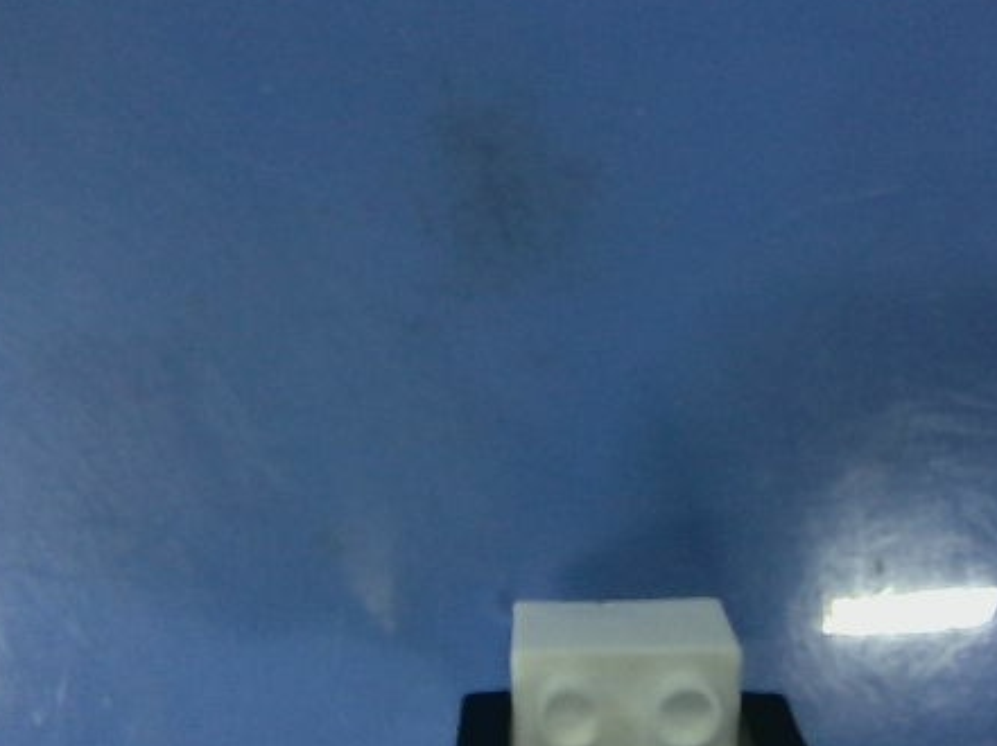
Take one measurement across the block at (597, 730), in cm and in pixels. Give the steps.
Actual span ≈ 3.2 cm
Opposite edges: (514, 730), (735, 730)
Span in pixels = 735 - 514 = 221 px
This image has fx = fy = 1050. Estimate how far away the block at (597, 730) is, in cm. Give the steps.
Distance = focal length × actual span / span in pixels = 1050 × 3.2 / 221 = 15.2 cm
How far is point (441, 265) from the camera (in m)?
0.167
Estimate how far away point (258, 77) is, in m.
0.163
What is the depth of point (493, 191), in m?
0.165
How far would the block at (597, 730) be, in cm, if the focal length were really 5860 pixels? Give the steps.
Distance = focal length × actual span / span in pixels = 5860 × 3.2 / 221 = 84.9 cm
